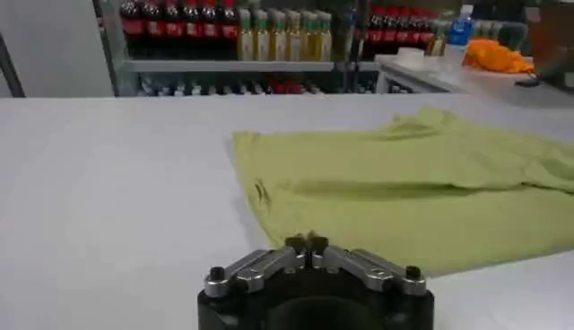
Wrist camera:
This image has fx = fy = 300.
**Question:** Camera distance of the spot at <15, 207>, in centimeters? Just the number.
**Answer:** 28.2

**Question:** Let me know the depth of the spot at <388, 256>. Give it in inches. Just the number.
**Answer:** 10.0

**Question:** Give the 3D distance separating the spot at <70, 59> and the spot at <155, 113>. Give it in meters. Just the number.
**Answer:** 1.501

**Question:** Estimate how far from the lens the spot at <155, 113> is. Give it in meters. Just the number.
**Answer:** 0.515

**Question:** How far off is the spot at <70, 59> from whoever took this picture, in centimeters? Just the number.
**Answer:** 157.9

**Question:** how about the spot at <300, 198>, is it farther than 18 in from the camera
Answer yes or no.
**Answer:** No.

